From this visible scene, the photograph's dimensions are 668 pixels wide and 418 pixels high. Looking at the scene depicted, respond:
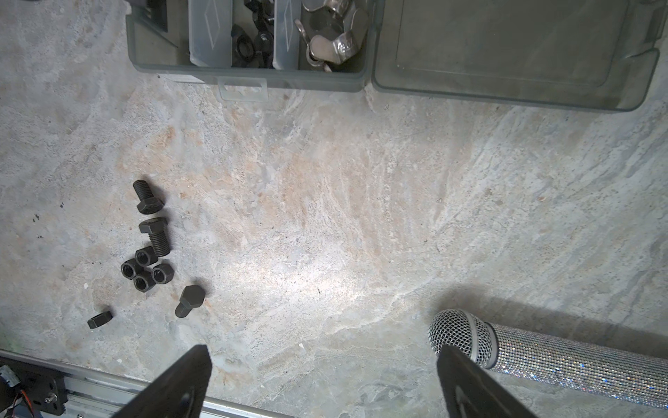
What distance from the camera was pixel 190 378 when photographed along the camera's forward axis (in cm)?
7.9

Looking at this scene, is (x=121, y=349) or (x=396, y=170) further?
(x=121, y=349)

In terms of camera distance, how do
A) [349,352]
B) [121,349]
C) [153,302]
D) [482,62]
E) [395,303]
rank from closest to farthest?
1. [482,62]
2. [395,303]
3. [349,352]
4. [153,302]
5. [121,349]

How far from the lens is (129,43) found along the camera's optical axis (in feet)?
0.631

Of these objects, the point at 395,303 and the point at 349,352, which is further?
the point at 349,352

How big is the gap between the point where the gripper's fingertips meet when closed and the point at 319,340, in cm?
20.0

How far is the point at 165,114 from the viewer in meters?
0.255

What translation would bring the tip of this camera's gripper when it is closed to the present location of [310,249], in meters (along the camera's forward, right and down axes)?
(0.163, -0.013, -0.024)

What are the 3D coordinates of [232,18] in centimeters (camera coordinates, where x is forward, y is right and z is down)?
(22.1, -8.5, -18.1)

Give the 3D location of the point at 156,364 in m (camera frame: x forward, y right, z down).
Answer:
(0.330, -0.235, 0.184)

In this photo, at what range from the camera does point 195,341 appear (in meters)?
0.311

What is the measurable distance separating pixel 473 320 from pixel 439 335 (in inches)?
1.29

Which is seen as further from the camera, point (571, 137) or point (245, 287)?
point (245, 287)

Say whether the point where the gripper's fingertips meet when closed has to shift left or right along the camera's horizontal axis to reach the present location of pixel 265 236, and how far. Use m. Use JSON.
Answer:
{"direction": "left", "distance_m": 0.064}

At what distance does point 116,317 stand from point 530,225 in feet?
1.660

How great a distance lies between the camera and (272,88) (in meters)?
0.230

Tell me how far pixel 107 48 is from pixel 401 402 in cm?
49.5

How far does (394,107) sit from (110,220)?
35.6 cm

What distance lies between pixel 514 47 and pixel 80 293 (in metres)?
0.562

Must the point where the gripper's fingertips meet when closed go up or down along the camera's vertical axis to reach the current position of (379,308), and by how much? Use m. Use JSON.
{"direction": "down", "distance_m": 0.036}

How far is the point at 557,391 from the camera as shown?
9.60 inches

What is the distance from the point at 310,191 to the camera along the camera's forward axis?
24.5 centimetres

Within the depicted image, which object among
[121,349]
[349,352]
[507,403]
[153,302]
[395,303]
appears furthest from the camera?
[121,349]

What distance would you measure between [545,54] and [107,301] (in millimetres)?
542

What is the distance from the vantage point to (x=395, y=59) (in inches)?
8.08

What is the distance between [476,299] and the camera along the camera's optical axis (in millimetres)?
238

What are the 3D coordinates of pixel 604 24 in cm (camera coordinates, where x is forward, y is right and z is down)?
(17.8, 21.2, -14.1)
